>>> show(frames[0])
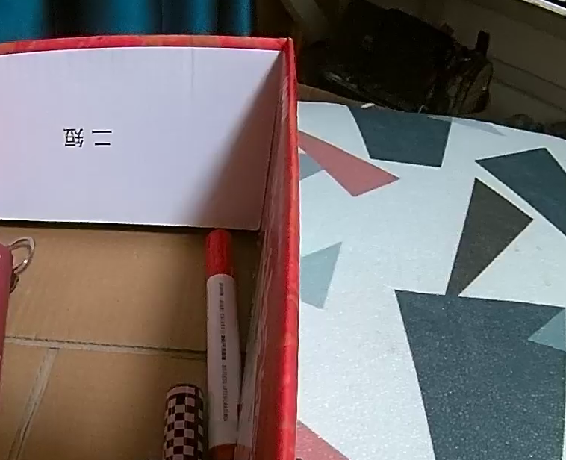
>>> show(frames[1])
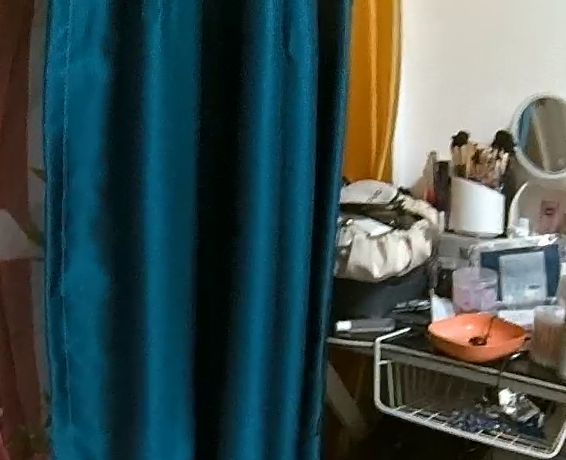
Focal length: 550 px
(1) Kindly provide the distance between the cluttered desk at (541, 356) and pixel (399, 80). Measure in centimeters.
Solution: 81.4 centimetres
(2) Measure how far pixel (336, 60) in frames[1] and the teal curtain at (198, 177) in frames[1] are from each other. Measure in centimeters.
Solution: 40.1 centimetres
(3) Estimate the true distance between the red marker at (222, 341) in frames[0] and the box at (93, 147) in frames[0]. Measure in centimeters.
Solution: 14.0 centimetres
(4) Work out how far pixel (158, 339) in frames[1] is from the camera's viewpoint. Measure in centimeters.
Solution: 74.9 centimetres
